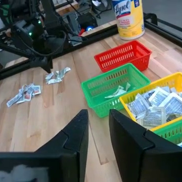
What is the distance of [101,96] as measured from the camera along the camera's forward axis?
18.79 inches

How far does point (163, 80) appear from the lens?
37.4 cm

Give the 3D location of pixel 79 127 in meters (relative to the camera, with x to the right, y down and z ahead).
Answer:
(-0.006, 0.018, 0.079)

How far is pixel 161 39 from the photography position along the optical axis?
613mm

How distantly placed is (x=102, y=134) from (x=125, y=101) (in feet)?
0.301

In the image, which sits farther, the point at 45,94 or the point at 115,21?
the point at 115,21

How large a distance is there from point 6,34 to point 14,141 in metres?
1.587

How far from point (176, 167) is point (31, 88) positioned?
61.1 centimetres

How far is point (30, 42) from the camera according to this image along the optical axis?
47.8 centimetres

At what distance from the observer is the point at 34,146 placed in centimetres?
41.0

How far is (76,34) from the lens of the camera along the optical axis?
0.764 metres

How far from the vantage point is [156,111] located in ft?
1.064

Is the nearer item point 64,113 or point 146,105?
point 146,105

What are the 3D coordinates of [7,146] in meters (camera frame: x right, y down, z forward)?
(-0.226, 0.150, 0.436)

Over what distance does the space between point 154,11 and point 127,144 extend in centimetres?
368.7

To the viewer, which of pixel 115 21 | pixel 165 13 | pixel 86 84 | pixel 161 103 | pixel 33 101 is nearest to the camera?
pixel 161 103

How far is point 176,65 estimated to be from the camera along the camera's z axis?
1.577 ft
